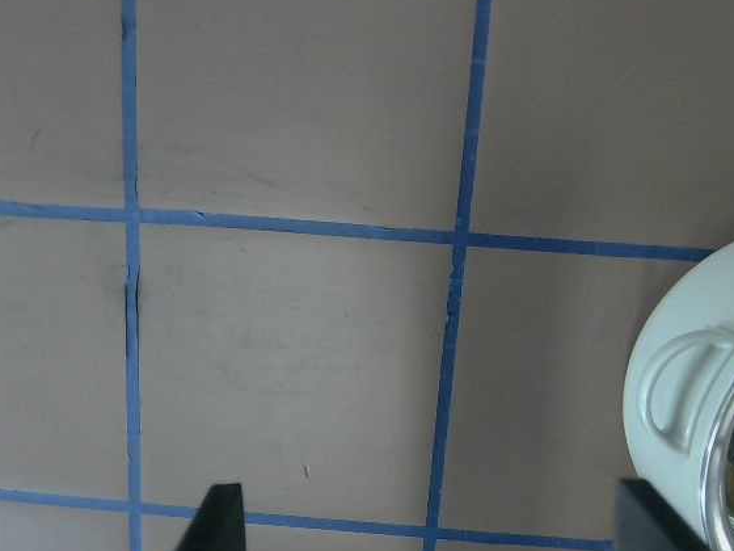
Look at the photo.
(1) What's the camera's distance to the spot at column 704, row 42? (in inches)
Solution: 16.0 inches from the camera.
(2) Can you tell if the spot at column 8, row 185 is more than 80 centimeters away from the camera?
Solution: no
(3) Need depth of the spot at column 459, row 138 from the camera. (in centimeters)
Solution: Around 42.8 centimeters.
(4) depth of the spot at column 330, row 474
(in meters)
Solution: I'd say 0.485 meters.
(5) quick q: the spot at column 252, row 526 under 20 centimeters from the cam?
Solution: no
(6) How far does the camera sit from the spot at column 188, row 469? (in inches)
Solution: 19.4 inches.
